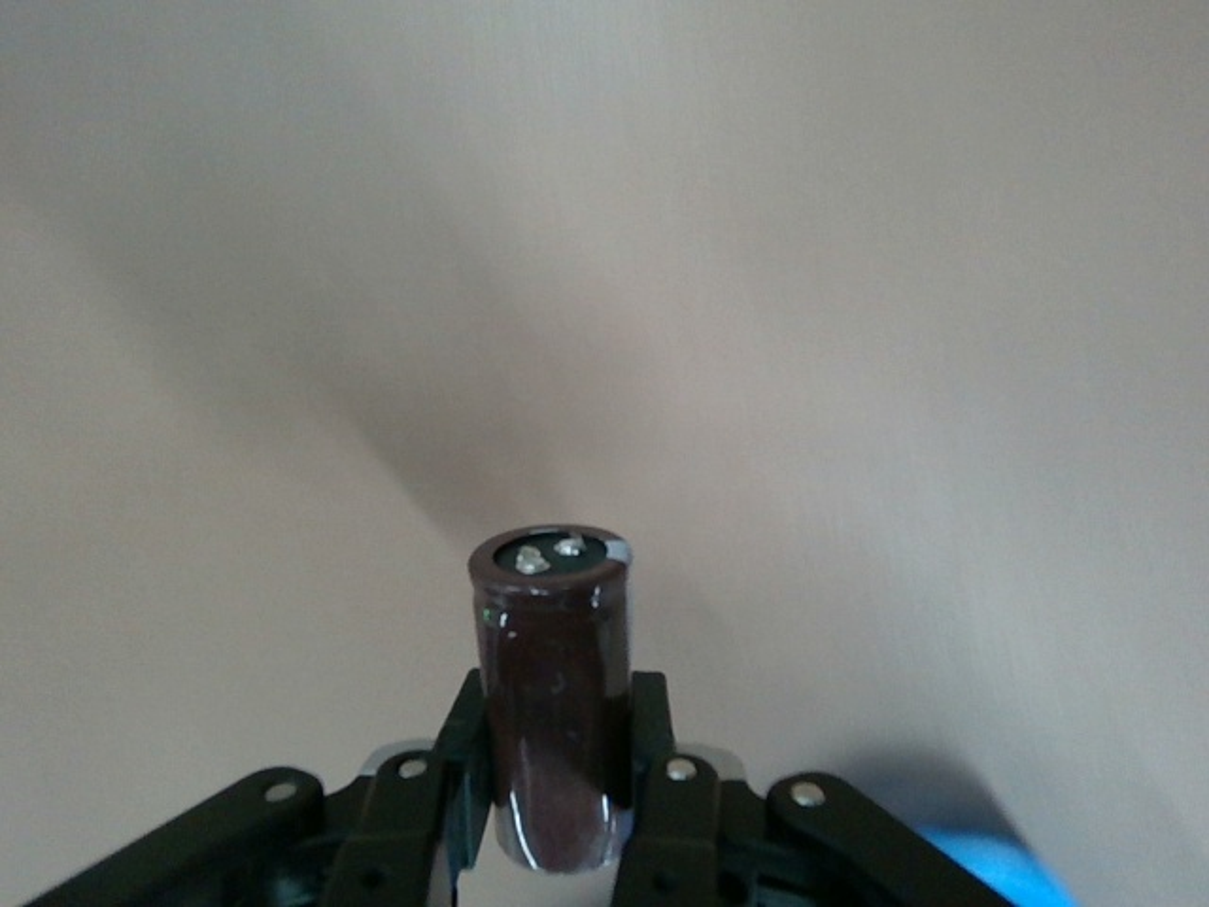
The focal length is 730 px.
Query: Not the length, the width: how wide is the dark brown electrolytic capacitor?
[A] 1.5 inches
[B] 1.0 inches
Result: B
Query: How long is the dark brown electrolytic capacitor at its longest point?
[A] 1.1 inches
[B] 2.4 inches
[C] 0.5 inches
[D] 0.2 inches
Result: B
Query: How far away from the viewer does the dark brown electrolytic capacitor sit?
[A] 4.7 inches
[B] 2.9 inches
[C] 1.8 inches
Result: A
